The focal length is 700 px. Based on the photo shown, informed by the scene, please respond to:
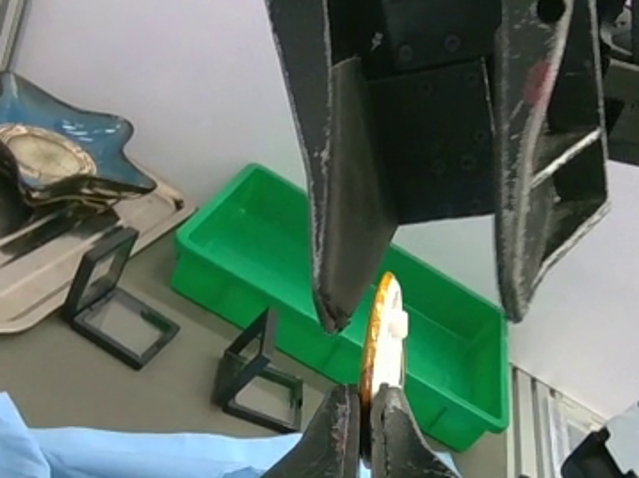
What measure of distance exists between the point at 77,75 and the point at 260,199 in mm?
260

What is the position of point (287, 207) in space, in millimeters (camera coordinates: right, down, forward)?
(-38, -38, 870)

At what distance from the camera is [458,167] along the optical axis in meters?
0.229

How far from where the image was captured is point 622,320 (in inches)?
33.19

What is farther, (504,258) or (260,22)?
(260,22)

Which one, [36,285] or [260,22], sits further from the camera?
[260,22]

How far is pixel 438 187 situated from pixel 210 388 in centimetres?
41.6

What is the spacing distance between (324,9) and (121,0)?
68.8cm

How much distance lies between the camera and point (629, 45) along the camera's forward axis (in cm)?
28.7

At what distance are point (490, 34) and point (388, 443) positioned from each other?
14.7cm

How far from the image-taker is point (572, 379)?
0.888 m

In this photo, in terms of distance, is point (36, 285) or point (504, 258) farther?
point (36, 285)

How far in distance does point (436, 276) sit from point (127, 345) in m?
0.412

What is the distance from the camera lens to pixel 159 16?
32.29 inches

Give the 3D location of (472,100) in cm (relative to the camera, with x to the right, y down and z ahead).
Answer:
(4.8, -4.3, 22.0)

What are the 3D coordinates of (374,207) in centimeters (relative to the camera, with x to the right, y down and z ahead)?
(1.7, -1.0, 21.7)

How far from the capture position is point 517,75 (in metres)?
0.172

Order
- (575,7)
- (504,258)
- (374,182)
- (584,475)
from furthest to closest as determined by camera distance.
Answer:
(584,475) → (374,182) → (575,7) → (504,258)

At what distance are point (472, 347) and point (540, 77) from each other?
0.713 metres

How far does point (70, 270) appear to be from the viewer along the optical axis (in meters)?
0.643

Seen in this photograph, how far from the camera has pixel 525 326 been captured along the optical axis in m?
0.874

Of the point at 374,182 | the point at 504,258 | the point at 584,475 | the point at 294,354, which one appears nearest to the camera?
the point at 504,258

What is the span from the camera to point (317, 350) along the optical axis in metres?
0.674
